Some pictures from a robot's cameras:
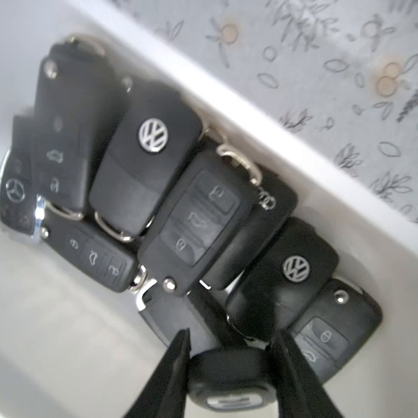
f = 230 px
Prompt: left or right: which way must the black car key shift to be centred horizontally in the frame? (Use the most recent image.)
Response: left

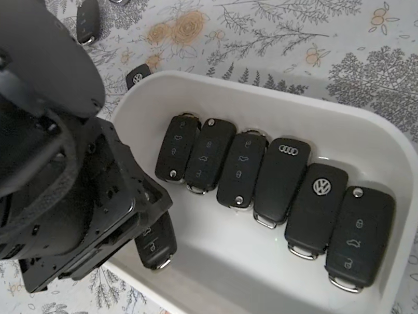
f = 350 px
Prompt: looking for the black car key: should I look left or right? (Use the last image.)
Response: right

